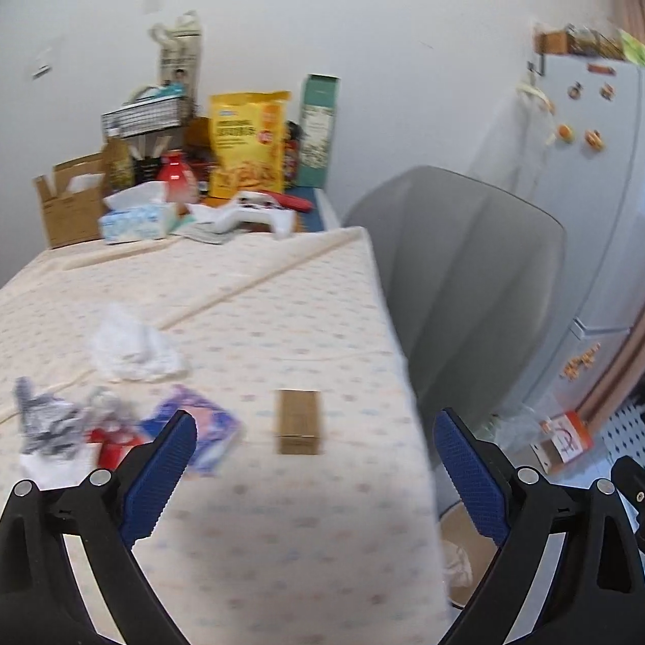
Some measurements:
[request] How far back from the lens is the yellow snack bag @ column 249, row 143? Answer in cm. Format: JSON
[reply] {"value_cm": 66.3}
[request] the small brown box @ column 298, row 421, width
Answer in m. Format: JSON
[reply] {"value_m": 0.033}
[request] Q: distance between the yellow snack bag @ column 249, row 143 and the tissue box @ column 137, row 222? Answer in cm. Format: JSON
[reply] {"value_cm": 35.6}
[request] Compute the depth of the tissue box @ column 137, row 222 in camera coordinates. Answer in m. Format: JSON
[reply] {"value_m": 0.481}
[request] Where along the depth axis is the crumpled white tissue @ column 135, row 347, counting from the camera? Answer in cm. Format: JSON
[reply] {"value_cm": 24.9}
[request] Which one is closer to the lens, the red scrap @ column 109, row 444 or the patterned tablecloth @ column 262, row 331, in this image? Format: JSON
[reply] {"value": "red scrap"}
